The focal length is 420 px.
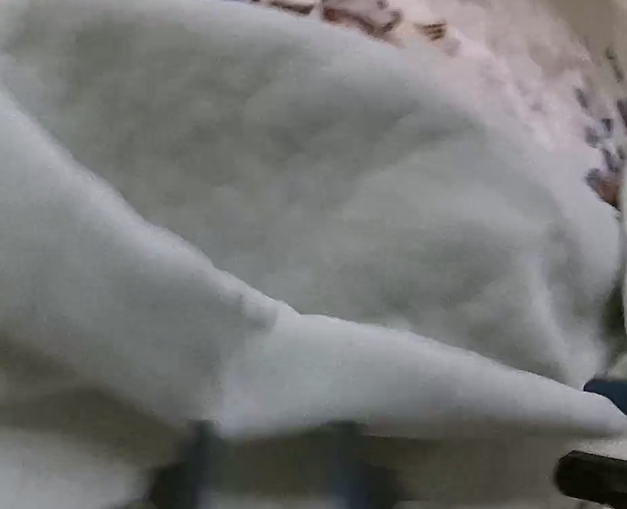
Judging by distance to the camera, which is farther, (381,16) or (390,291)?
(381,16)

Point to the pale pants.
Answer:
[198, 187]

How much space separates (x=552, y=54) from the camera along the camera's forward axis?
10.46 inches

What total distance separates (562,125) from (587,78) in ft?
0.277

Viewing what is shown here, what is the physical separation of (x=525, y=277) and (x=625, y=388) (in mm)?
82

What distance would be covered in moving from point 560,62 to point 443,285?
26.3cm

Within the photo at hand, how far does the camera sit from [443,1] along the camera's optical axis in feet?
0.753

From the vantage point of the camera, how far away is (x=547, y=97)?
25.5cm

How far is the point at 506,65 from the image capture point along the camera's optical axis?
24.2 centimetres

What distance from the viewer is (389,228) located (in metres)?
0.141

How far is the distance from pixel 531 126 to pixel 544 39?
0.330 ft

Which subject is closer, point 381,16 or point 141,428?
point 141,428

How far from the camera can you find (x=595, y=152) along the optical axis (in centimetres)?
27.2

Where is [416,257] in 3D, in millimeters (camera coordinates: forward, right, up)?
(140, 35, 0)

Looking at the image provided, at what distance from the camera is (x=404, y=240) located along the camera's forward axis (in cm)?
14.0

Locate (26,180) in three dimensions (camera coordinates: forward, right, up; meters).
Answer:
(0.089, -0.073, 0.023)

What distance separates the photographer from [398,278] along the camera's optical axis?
0.460 feet
